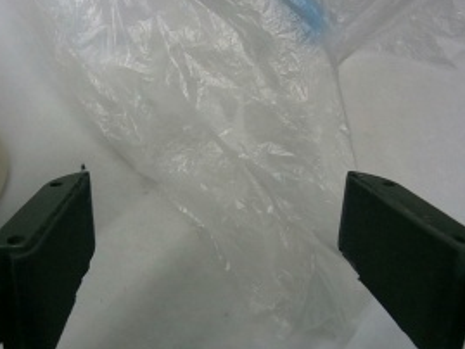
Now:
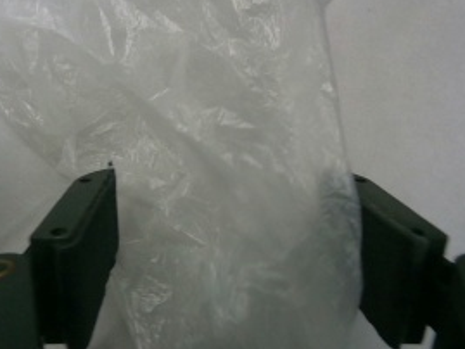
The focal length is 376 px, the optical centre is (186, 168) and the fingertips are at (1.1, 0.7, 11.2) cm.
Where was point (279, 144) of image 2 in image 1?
[311, 163]
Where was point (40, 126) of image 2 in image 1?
[130, 141]
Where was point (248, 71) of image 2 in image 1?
[286, 115]
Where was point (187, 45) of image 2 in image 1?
[243, 98]
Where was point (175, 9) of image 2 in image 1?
[234, 73]
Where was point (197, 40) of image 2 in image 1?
[250, 94]
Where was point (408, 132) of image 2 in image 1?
[400, 163]
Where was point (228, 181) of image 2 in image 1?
[278, 191]
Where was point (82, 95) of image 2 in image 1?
[162, 123]
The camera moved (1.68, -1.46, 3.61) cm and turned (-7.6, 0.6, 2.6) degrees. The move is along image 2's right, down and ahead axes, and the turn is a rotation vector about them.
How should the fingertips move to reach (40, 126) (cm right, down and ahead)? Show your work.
Match in image 1: (130, 141)
Lens distortion: small
Without the rotation = (130, 141) rotated by (7.6, -0.6, -2.6) degrees = (123, 93)
Disparity in x = 123 - 40 = 83 px
Pixels from centre = 123 - 186 = -63 px
Depth = (focal length * move right - pixels from centre * move ahead) / disparity = (376 * 1.68 - (-63) * 3.61) / 83 = (631.68 - (-227.43)) / 83 = 859.11 / 83 = 10.4 cm
Right of the camera = (x - centre x) * depth / focal length = (40 - 186) * 10.4 / 376 = -4.0 cm
Down from the camera = (y - centre y) * depth / focal length = (126 - 168) * 10.4 / 376 = -1.2 cm
Offset = (right, down, depth) - fingertips = (-4.0, -1.2, 10.4) - (1.1, 0.7, 11.2) = (-5.1, -1.9, -0.8) cm
Would closing now pinch that exact spot? no
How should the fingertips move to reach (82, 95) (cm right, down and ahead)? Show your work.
Match in image 1: (162, 123)
Lens distortion: small
Without the rotation = (162, 123) rotated by (7.6, -0.6, -2.6) degrees = (154, 73)
Disparity in x = 154 - 82 = 72 px
Pixels from centre = 154 - 186 = -32 px
Depth = (focal length * move right - pixels from centre * move ahead) / disparity = (376 * 1.68 - (-32) * 3.61) / 72 = (631.68 - (-115.52)) / 72 = 747.2 / 72 = 10.4 cm
Right of the camera = (x - centre x) * depth / focal length = (82 - 186) * 10.4 / 376 = -2.9 cm
Down from the camera = (y - centre y) * depth / focal length = (95 - 168) * 10.4 / 376 = -2.0 cm
Offset = (right, down, depth) - fingertips = (-2.9, -2.0, 10.4) - (1.1, 0.7, 11.2) = (-4.0, -2.7, -0.8) cm
Would closing now pinch that exact spot? no
